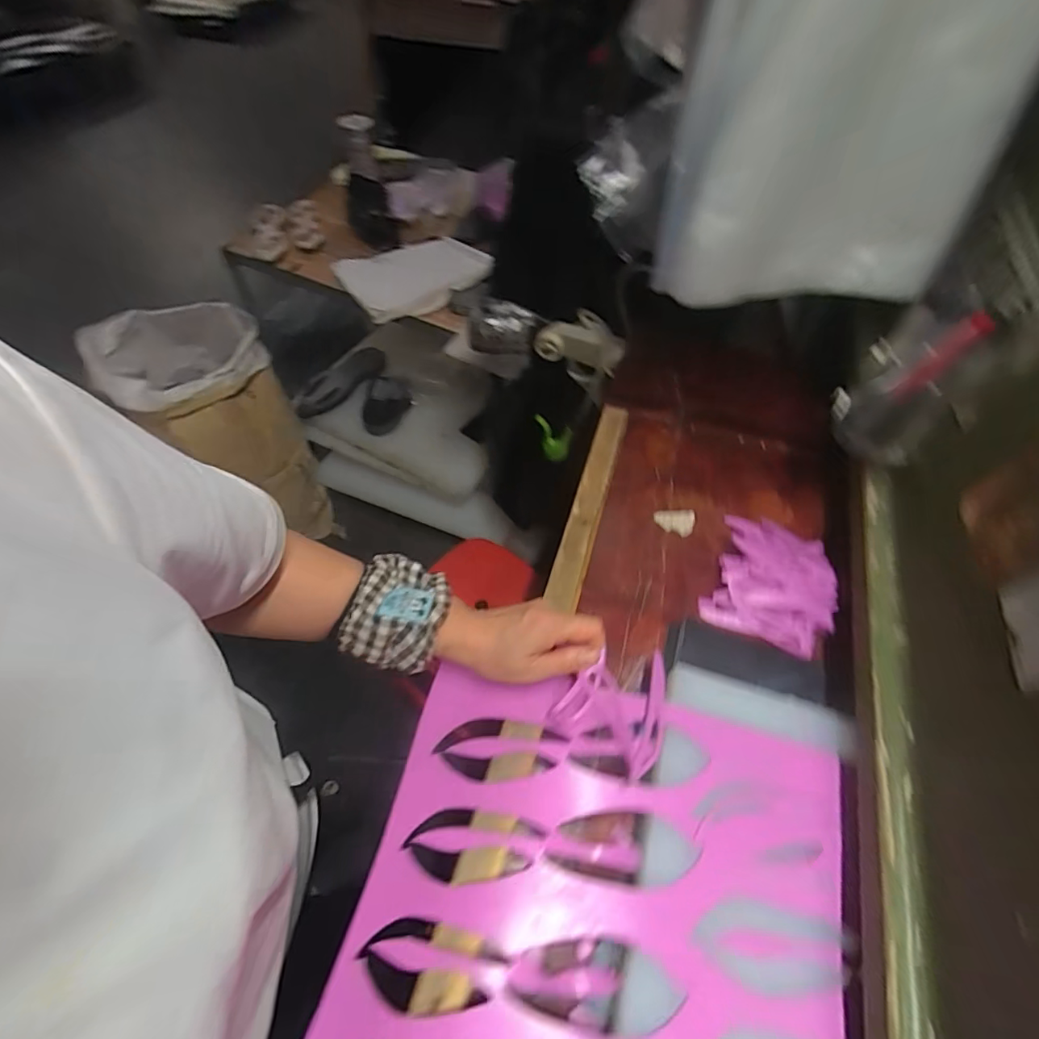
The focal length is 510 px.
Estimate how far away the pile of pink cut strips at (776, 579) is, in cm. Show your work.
Edge pixels: (719, 565), (837, 609)
Actual size ≈ 12.7 cm
Apparent size = √((837 - 719)² + (609 - 565)²) = 126 px
Depth = focal length · actual size / apparent size = 510 · 12.7 / 126 = 51.4 cm
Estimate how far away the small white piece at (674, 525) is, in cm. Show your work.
Edge pixels: (653, 521), (695, 521)
Actual size ≈ 4.7 cm
Apparent size = 695 - 653 = 42 px
Depth = focal length · actual size / apparent size = 510 · 4.7 / 42 = 57.1 cm
